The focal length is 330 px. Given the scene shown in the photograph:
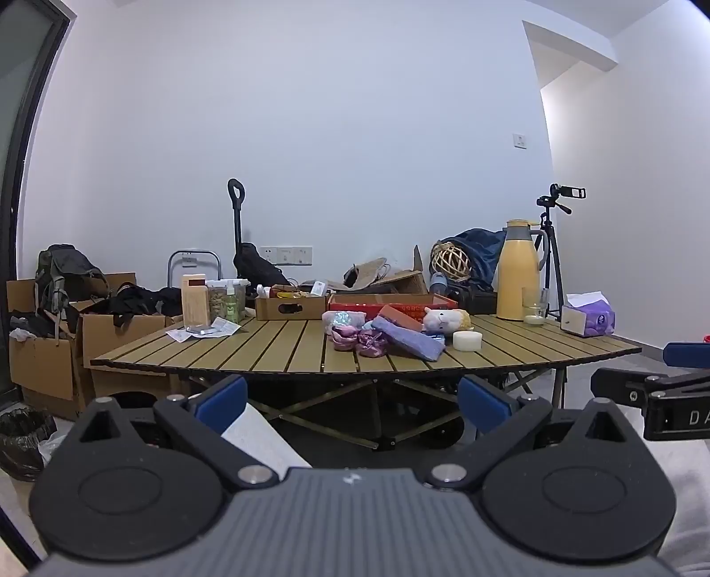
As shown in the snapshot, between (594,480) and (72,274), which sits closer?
(594,480)

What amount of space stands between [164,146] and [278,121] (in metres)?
0.644

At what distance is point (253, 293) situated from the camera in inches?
50.88

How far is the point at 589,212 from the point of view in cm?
227.3

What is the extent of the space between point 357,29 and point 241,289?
1.641 metres

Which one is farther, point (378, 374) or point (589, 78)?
point (589, 78)

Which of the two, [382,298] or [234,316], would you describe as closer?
[234,316]

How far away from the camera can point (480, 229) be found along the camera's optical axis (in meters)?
1.472

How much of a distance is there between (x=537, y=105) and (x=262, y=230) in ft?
5.903

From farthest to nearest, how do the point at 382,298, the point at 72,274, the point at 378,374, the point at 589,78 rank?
1. the point at 589,78
2. the point at 72,274
3. the point at 382,298
4. the point at 378,374

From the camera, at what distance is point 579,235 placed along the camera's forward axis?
2405 mm

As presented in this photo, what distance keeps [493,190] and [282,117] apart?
1167 mm

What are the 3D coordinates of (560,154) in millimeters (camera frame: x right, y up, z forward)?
(2024, 1390, 2555)

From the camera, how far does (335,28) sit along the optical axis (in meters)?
1.449

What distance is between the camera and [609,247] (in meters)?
2.083

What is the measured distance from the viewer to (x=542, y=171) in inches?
63.15

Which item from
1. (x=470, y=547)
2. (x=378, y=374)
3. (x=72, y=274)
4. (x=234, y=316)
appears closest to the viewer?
(x=470, y=547)

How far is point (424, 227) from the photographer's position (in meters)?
1.593

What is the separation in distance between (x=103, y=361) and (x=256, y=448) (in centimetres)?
45.6

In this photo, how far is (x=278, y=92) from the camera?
147.7 centimetres

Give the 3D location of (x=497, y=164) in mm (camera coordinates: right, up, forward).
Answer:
(784, 718, 1586)

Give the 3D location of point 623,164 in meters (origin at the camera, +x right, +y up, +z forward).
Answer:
(2.154, 1.057, 1.818)

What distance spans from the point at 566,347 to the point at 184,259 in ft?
5.367
